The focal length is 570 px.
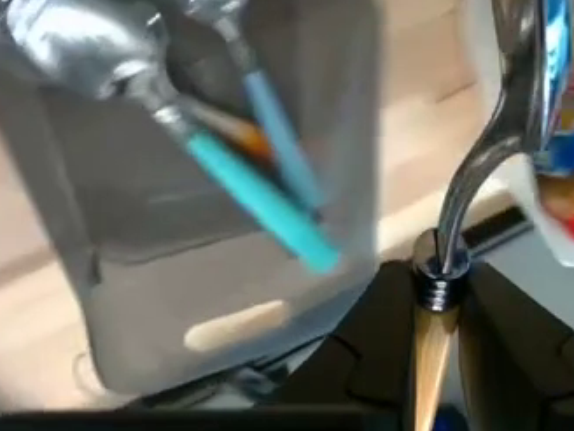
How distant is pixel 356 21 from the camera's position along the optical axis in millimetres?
292

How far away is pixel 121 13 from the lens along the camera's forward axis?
232 mm

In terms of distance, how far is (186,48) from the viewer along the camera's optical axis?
0.890ft

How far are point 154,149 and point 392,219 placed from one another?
0.565ft

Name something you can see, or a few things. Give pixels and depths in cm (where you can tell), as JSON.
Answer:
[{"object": "tub", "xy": [97, 288], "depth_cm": 35.2}, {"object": "metal stem", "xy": [522, 42]}]

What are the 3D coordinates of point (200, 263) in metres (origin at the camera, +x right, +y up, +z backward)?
(-0.051, -0.029, -0.364)

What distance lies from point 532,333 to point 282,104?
0.825 feet

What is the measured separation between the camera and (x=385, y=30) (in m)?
0.300

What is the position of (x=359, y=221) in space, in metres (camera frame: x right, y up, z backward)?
(0.050, -0.004, -0.387)

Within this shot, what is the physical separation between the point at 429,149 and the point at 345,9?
0.119m

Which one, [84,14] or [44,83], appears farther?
[44,83]

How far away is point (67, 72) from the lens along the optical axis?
0.238 metres

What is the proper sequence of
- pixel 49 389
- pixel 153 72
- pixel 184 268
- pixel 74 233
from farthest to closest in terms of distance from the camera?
pixel 49 389 → pixel 184 268 → pixel 74 233 → pixel 153 72

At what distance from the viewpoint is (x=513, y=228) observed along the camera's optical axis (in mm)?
429

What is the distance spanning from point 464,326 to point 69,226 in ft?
0.889

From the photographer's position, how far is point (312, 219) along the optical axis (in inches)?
12.49

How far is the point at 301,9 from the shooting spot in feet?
0.915

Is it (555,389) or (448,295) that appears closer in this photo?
(555,389)
